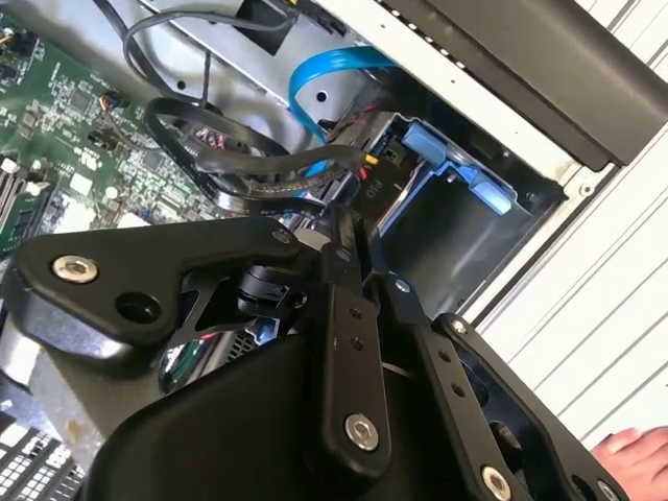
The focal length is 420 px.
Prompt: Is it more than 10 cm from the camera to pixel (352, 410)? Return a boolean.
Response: False

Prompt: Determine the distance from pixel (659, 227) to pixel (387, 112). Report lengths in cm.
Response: 28.2 cm.

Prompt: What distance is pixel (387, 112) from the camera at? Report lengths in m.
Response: 0.160 m.

